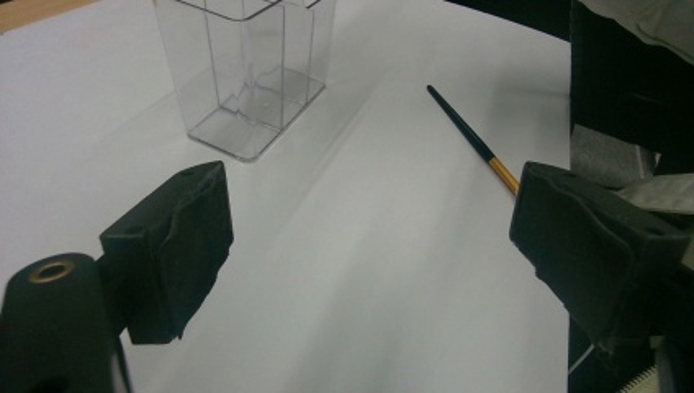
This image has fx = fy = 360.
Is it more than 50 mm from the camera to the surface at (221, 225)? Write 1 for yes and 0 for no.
1
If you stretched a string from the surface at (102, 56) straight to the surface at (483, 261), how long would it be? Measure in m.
0.357 m.
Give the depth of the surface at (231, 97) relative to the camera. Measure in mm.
226 mm.
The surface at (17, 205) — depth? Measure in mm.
208 mm.
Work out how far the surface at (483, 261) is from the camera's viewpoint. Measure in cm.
23.1 cm.
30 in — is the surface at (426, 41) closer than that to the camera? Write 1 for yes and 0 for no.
1
